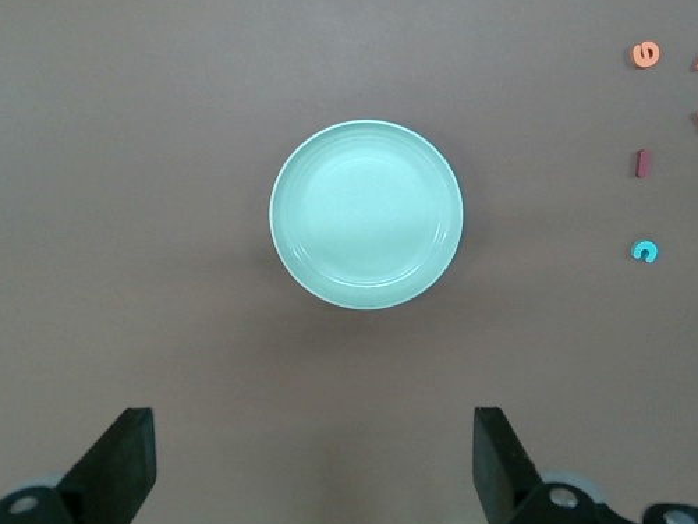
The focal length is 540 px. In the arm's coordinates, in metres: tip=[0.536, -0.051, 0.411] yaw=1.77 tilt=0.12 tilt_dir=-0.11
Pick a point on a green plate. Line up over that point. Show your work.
Green plate: pixel (365, 215)
Where the gripper would land: (354, 193)
Gap right in the picture ≈ 0.012 m
Gap up in the picture ≈ -0.023 m
Picture right, in the arm's axes = (cos(yaw), sin(yaw)) = (cos(1.77), sin(1.77)) = (-0.198, 0.980)
Picture up, in the arm's axes = (-sin(yaw), cos(yaw)) = (-0.980, -0.198)
Move = gap right × picture right + gap up × picture up = 0.012 × (-0.198, 0.980) + (-0.023) × (-0.980, -0.198) = (0.020, 0.016) m
New position = tip + move = (0.536, -0.051) + (0.020, 0.016) = (0.556, -0.035) m
Distance to move = √(0.020² + 0.016²) = 0.026 m
Already lined up (within 0.02 m)? 0.026 ≥ 0.02, so no
